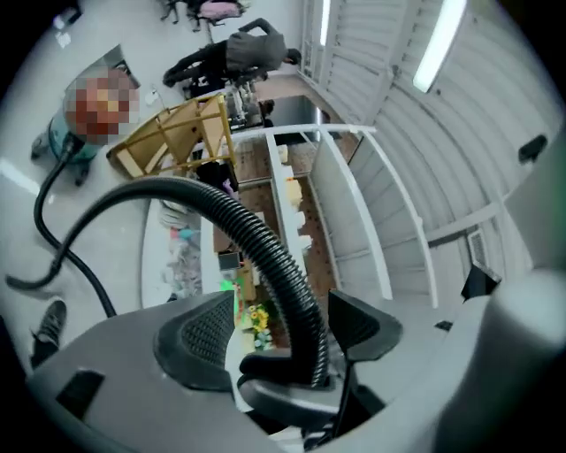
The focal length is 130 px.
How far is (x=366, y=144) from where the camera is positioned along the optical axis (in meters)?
0.994

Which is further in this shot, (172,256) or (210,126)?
(172,256)

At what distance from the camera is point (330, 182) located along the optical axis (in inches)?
39.67

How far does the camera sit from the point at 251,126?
4.748 feet

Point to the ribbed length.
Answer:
[264, 251]

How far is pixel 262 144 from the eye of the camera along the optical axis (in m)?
1.728

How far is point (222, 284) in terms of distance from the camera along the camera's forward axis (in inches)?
23.76

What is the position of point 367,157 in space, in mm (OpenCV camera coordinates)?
(771, -629, 1042)

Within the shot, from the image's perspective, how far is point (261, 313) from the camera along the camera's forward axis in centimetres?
77.0

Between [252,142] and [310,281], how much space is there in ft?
6.398

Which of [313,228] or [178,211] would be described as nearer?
[178,211]

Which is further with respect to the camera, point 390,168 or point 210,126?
point 390,168

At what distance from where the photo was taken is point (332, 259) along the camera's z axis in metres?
1.194

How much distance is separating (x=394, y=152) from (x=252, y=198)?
7.316 feet

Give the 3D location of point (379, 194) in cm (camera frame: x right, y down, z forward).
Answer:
(83.3, -27.7, 100.4)

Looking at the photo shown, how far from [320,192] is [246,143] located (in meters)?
1.338

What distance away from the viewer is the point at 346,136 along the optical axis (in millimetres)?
1861

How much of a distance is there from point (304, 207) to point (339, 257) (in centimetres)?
61.6
